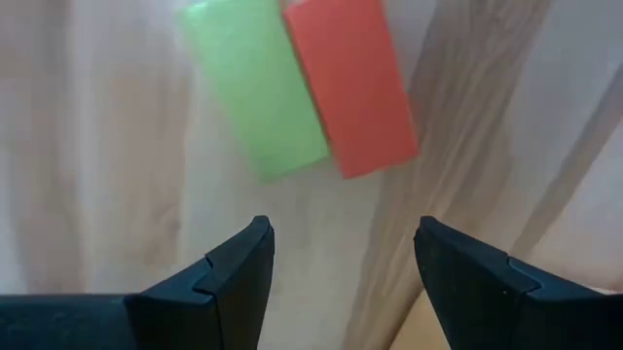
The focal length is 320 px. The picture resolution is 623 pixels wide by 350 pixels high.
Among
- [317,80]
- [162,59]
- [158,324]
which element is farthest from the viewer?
[162,59]

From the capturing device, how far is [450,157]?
0.494 ft

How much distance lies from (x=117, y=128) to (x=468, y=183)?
0.165 m

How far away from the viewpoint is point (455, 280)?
0.260ft

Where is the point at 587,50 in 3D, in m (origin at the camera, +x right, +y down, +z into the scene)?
(0.117, -0.055, 0.134)

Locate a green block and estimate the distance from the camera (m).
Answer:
[255,87], 0.101 m

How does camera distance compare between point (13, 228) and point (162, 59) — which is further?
point (13, 228)

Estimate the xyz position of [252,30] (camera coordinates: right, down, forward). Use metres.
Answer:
(-0.019, -0.045, 0.095)

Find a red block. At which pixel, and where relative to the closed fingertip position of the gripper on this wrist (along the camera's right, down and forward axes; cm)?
[351, 83], offset (0.2, -5.0, -0.6)

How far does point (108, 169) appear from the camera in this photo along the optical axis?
0.139 metres

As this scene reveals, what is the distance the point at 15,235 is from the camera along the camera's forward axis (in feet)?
0.490

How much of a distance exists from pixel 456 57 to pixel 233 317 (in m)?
0.128

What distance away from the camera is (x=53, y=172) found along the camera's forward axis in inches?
5.43

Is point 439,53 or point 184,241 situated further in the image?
point 184,241

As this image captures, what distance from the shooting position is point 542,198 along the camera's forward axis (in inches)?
6.52

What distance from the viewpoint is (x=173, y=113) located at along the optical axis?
0.131 m

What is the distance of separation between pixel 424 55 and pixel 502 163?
0.226ft

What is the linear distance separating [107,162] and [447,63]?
0.153m

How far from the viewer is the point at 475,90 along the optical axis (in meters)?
0.138
